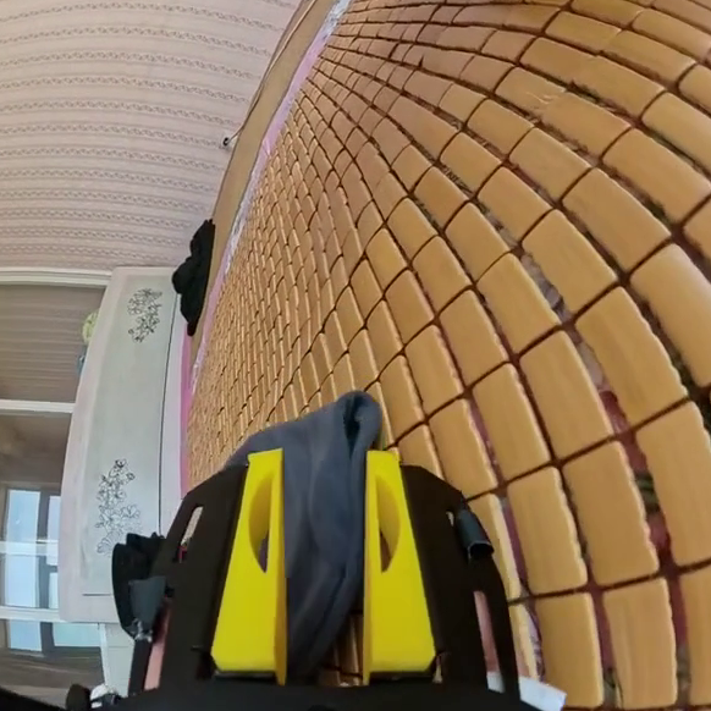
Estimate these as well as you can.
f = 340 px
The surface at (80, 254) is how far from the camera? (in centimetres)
159.1

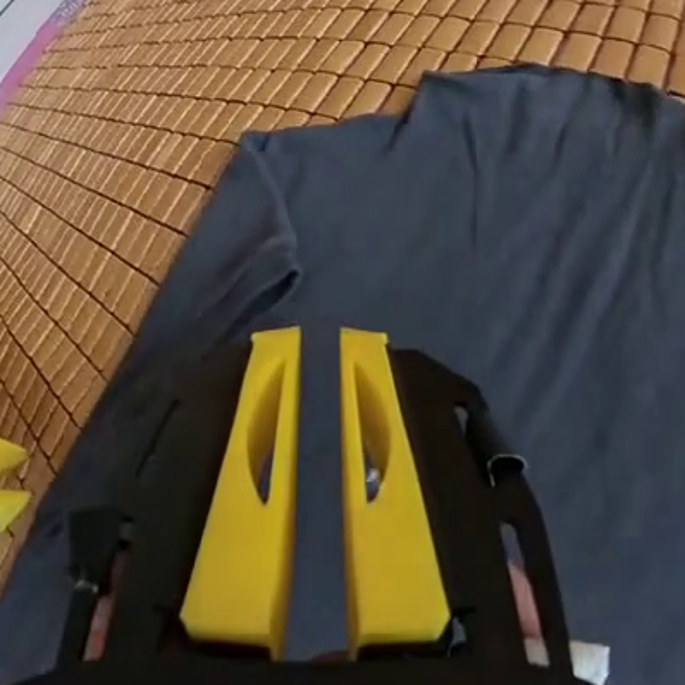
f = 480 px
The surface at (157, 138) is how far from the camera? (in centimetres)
38.8

